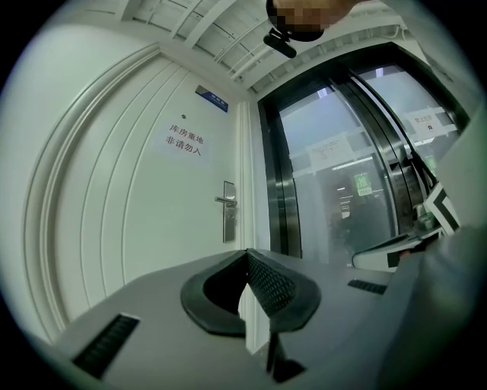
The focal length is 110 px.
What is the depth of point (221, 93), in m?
0.783
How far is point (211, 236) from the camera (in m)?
0.518
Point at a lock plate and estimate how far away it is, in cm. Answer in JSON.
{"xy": [227, 212], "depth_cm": 60.8}
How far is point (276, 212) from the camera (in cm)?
81.0
